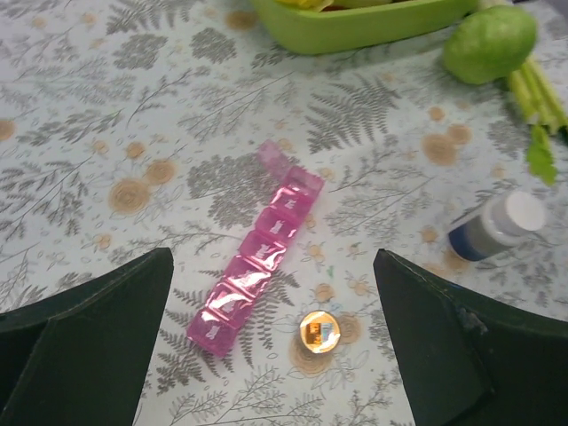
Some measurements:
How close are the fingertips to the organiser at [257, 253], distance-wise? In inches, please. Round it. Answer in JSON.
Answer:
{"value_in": 7}
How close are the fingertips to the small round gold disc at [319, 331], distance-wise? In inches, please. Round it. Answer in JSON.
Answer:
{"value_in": 8}
